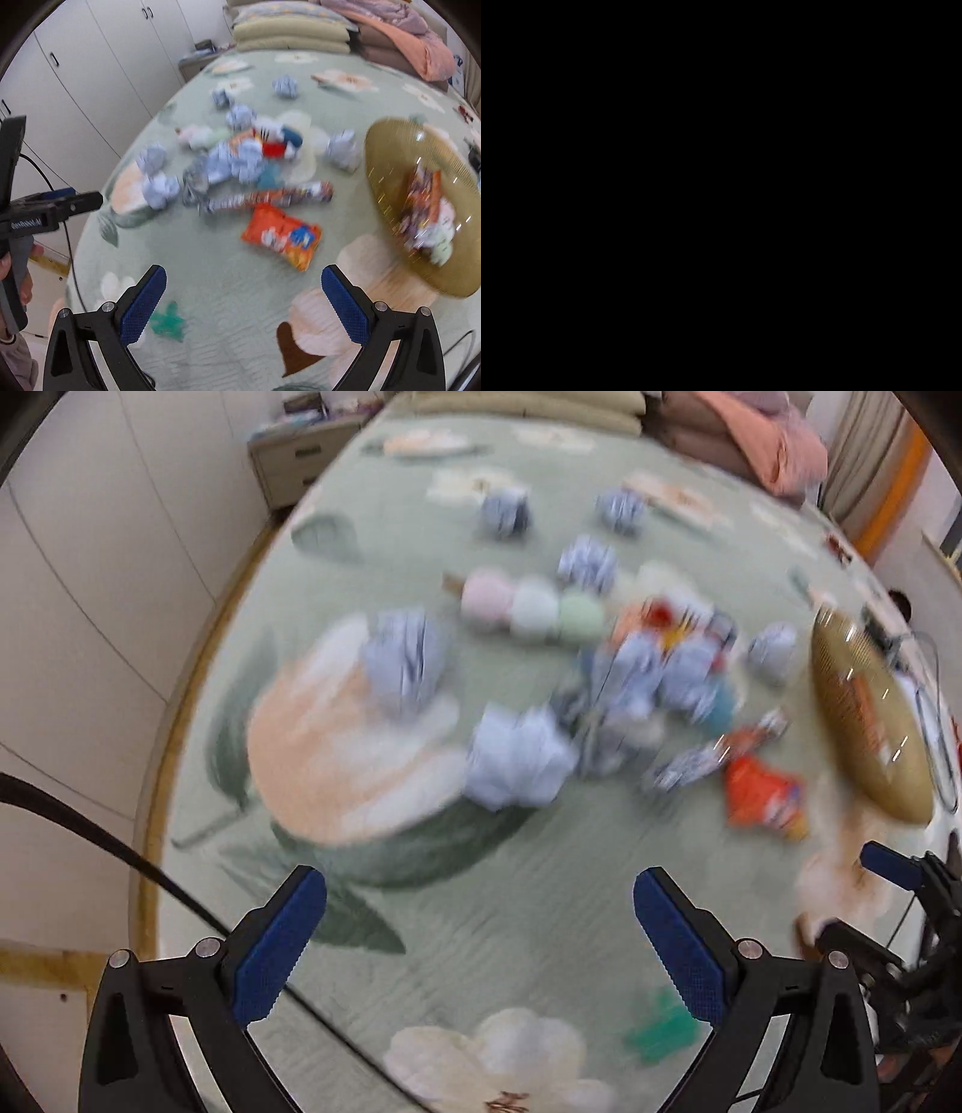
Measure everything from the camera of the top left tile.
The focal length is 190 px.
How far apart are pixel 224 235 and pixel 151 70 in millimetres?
1461

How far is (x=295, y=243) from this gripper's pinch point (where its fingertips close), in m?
0.08

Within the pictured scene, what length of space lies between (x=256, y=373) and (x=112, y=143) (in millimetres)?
1264

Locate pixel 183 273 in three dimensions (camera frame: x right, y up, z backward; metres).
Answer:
(-0.077, -0.078, -0.224)

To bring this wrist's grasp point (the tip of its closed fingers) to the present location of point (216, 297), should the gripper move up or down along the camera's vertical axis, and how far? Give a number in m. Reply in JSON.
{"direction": "down", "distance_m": 0.062}

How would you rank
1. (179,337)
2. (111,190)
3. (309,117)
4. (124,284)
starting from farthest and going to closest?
(111,190)
(309,117)
(124,284)
(179,337)

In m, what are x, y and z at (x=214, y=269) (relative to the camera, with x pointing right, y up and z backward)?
(-0.034, -0.068, -0.218)

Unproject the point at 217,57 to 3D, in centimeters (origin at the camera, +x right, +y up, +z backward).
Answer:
(-19.9, 127.5, -110.6)

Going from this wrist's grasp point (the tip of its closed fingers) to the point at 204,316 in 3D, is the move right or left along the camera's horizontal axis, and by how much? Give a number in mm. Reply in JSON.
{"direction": "left", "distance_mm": 45}

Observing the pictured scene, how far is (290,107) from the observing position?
347 mm

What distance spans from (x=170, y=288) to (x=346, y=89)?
595 mm

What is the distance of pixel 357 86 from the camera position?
369 mm

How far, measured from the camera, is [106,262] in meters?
0.26

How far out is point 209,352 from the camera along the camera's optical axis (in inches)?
6.64

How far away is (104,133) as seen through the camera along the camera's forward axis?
2.631 ft

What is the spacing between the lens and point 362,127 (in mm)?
280

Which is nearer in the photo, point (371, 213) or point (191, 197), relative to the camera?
point (371, 213)

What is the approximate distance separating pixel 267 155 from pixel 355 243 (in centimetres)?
16.4

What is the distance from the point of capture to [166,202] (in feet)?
0.88

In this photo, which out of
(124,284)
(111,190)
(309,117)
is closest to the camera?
(124,284)

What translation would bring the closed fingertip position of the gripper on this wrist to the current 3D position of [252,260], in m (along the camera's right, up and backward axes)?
(0.011, -0.018, -0.084)

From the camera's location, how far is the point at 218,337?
0.581 ft

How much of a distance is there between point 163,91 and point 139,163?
1.29 meters

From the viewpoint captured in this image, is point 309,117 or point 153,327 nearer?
point 153,327

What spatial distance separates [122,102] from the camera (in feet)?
2.79

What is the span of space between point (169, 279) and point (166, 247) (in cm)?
4.8

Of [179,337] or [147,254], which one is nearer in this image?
[179,337]
